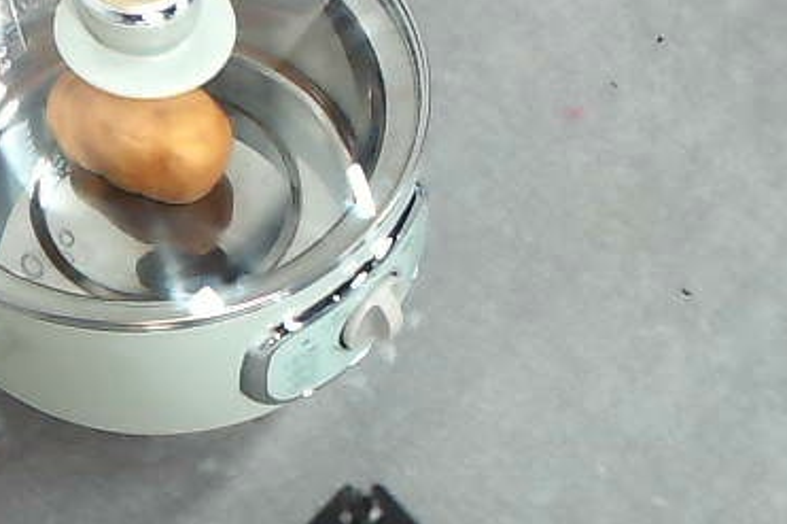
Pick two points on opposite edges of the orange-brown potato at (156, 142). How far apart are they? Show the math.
Physical size ≈ 8.6 cm
Edge pixels: (52, 130), (229, 152)
Size in the image = √((229 − 52)² + (152 − 130)²) = 178 px
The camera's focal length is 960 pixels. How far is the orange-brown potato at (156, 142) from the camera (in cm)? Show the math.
Distance = focal length × physical size / size in the image = 960 × 8.6 / 178 = 46.4 cm
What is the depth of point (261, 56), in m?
0.504
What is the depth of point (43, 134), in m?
0.488
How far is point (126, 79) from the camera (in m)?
0.373
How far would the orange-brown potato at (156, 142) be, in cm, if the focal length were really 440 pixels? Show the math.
Distance = focal length × physical size / size in the image = 440 × 8.6 / 178 = 21.3 cm
